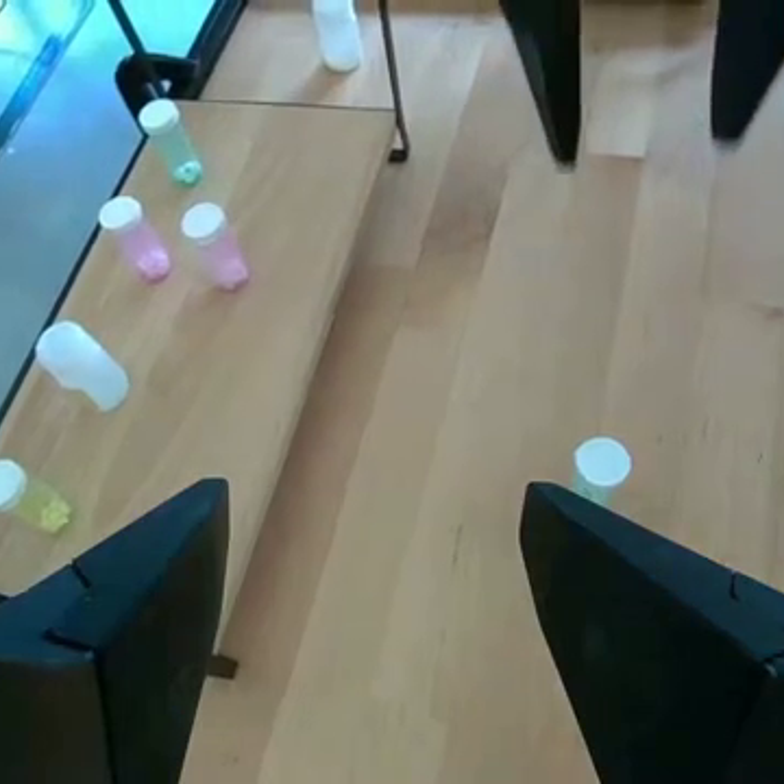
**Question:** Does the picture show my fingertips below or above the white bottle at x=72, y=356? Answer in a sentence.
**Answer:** The fingertips appear below the white bottle at x=72, y=356 in the picture.

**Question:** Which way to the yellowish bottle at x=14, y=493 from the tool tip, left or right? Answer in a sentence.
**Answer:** With the gripper as reference, the yellowish bottle at x=14, y=493 sits to the left.

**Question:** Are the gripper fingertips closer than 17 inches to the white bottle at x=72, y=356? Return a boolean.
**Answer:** true

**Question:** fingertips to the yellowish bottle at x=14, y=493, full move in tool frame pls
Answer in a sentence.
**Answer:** Move the gripper 6.8 inches to the left, 4.8 inches down and 9.4 inches forward.

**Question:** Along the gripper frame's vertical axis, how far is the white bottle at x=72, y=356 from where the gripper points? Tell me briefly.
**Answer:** It's 2.4 inches down in the gripper's frame.

